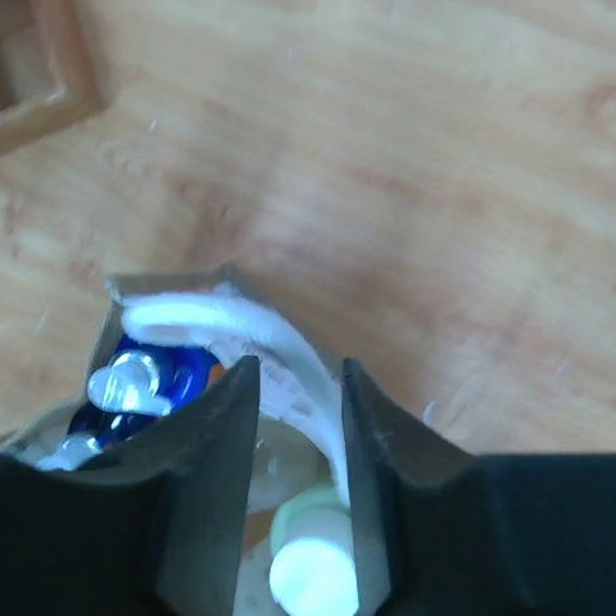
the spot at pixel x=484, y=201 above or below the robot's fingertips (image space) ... Above.
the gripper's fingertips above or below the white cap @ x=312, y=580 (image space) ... Above.
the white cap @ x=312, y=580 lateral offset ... 0.2 cm right.
